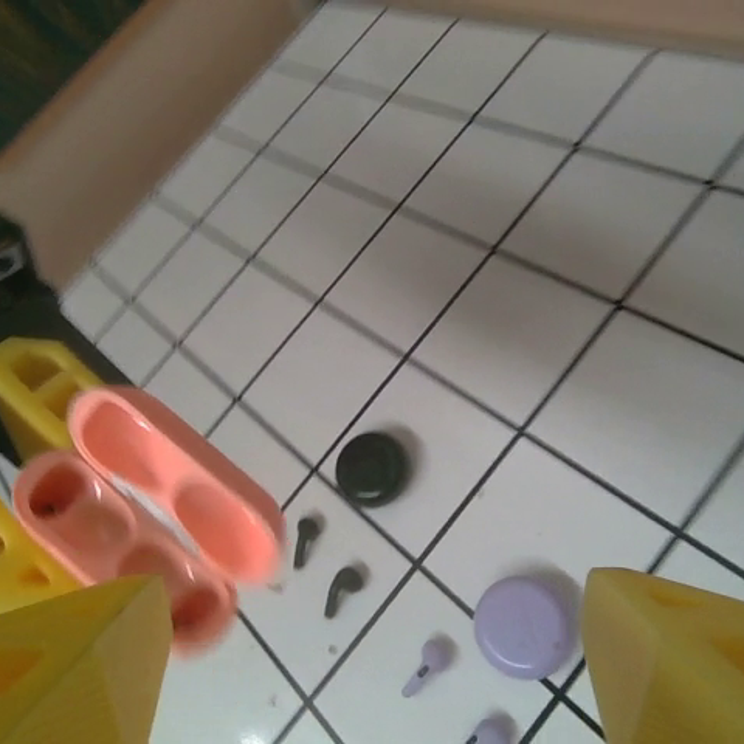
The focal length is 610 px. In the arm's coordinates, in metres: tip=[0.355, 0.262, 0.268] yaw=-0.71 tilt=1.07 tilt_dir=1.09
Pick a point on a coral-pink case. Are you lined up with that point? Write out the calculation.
Coral-pink case: at (211, 533)
Going straight down, the gripper lands at: (584, 706)
Offset right in the image ≈ -0.050 m
Offset up in the image ≈ 0.024 m
Image right, in the arm's axes = (cos(yaw), sin(yaw)) = (cos(-0.71), sin(-0.71)) = (0.758, -0.652)
Image up, in the arm's axes = (-sin(yaw), cos(yaw)) = (0.652, 0.758)
Move = offset right * image right + offset up * image up = -0.050 * (0.758, -0.652) + 0.024 * (0.652, 0.758) = (-0.022, 0.051) m
Target = tip + move = (0.355, 0.262) + (-0.022, 0.051) = (0.333, 0.313) m
Length of the move = sqrt((-0.022)^2 + 0.051^2) = 0.056 m
Lined up (within 0.02 m)? 0.056 >= 0.02, so no
